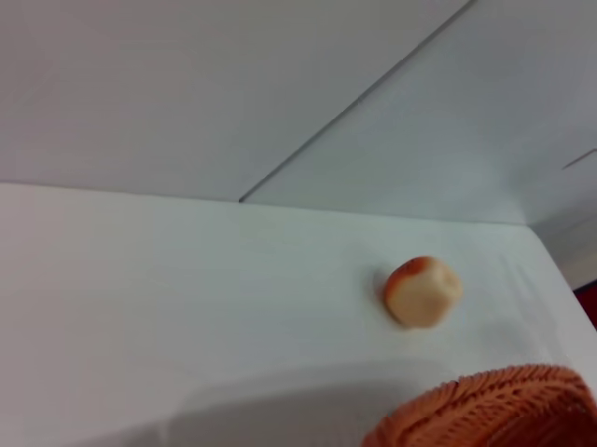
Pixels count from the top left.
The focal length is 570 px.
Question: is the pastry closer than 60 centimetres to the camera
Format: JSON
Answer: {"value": true}

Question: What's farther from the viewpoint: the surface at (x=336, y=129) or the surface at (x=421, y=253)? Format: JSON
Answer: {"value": "surface at (x=421, y=253)"}

